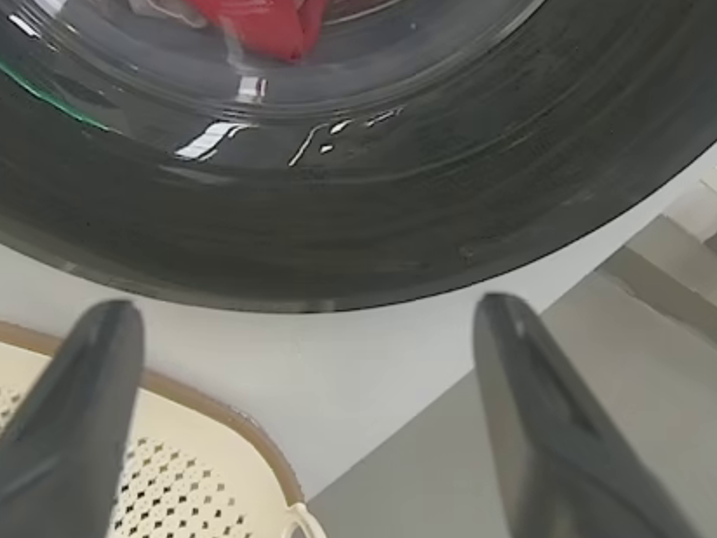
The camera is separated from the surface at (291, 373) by 21.8in.
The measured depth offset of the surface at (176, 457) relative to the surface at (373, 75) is 6.0in.
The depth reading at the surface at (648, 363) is 53.3in.
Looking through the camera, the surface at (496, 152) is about 15.6in away.
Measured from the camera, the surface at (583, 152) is 15.4in away.
